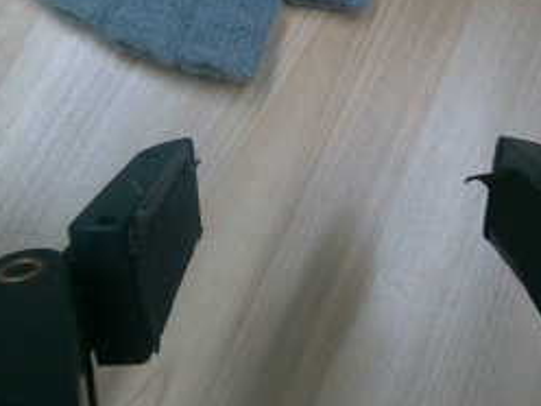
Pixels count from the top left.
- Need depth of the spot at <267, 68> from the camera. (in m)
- approx. 0.154 m
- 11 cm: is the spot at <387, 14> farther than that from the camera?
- yep
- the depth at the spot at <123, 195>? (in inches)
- approx. 3.2 in
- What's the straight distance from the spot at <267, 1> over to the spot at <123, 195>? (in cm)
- approx. 9.7 cm
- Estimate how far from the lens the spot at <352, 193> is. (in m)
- approx. 0.148 m
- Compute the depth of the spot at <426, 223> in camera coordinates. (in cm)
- approx. 14.7 cm
